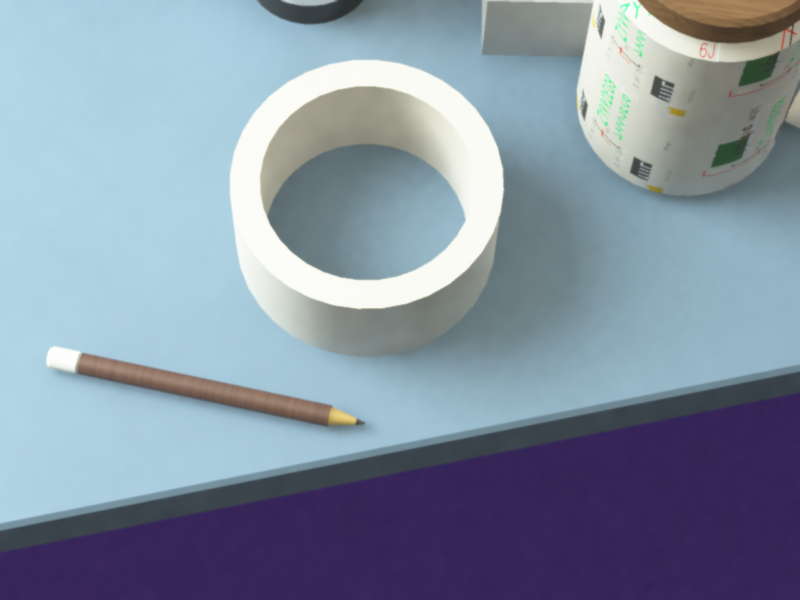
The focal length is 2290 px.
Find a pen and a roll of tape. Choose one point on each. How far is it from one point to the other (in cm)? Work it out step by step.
Pen: pixel (198, 388), depth ≈ 82.2 cm
Roll of tape: pixel (378, 119), depth ≈ 84.8 cm
Gap in the image plane ≈ 11.8 cm
Depth gap = 84.8 − 82.2 = 2.6 cm
Distance = √(gap in the image plane² + depth gap²) = √(11.8² + 2.6²) = 12.1 cm
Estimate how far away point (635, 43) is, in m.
0.771
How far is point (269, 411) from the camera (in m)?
0.822
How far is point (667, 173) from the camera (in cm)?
84.0
